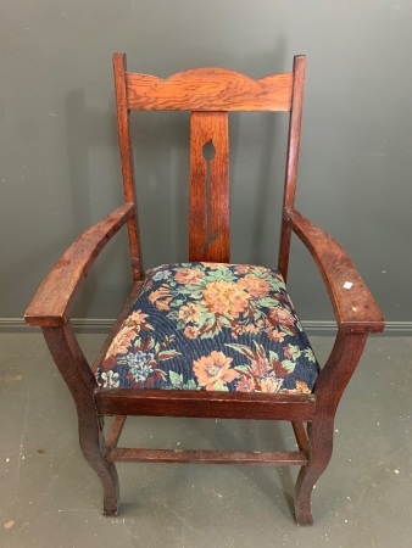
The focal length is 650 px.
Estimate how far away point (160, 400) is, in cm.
149.1
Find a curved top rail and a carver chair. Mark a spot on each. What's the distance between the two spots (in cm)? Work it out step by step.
Curved top rail: pixel (209, 91), depth ≈ 172.6 cm
Carver chair: pixel (209, 302), depth ≈ 164.8 cm
Gap across the image ≈ 56.0 cm
Depth gap = 172.6 − 164.8 = 7.8 cm
Straight-line distance = √(gap across the image² + depth gap²) = √(56.0² + 7.8²) = 56.5 cm
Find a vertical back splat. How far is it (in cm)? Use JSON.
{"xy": [209, 188], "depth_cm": 180.5}
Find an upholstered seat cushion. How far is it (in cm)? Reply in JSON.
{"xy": [211, 334], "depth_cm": 155.0}
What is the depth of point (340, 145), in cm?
199.9
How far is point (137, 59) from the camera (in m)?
1.884
